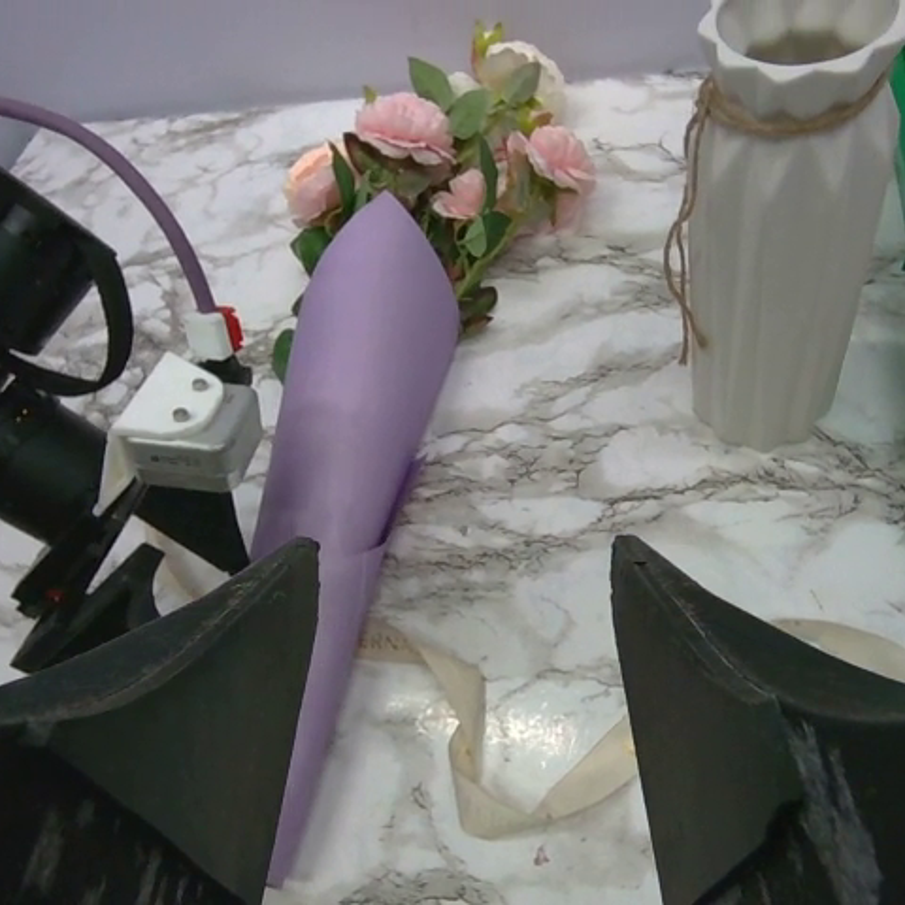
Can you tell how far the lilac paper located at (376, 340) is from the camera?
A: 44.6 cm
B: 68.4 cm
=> A
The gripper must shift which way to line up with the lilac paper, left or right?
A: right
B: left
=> B
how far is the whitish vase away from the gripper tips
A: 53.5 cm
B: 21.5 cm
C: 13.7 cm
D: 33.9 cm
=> B
